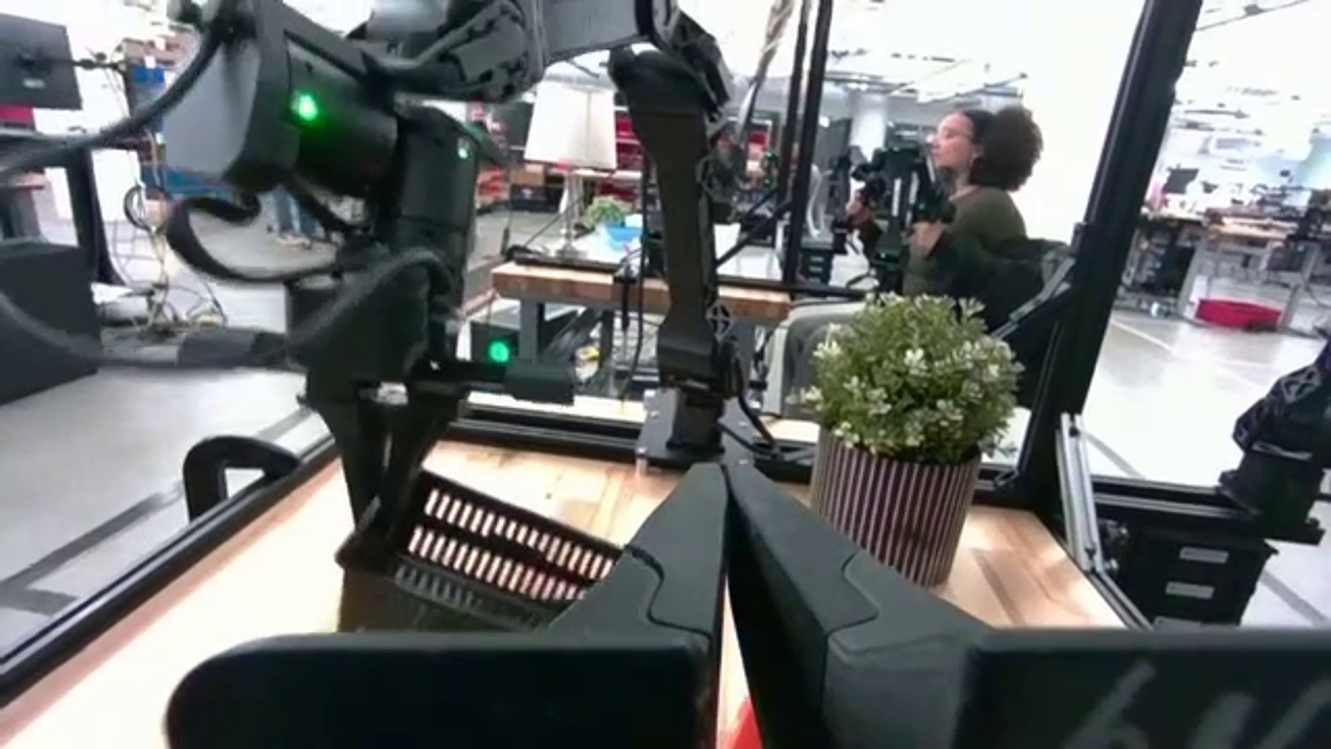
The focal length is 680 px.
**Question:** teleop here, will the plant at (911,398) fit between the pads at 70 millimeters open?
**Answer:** no

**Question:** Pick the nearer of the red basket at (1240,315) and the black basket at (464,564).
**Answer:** the black basket

